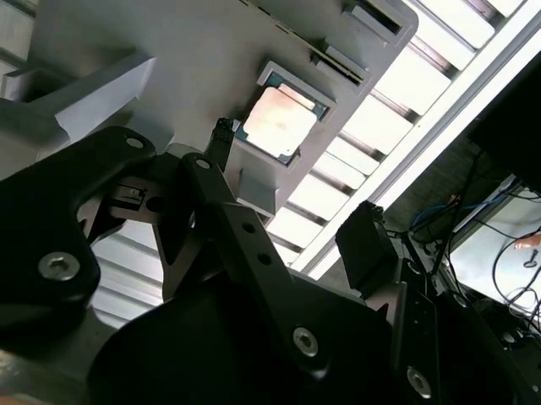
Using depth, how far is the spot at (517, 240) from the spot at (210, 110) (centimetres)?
139.1 cm.

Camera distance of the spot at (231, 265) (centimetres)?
7.9 cm.

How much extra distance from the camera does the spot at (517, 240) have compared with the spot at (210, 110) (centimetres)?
97.9 cm.

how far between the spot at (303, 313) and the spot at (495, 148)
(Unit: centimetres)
118.5 cm.

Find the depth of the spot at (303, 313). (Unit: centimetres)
6.9 cm.

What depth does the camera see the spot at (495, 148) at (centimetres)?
101.6 cm.

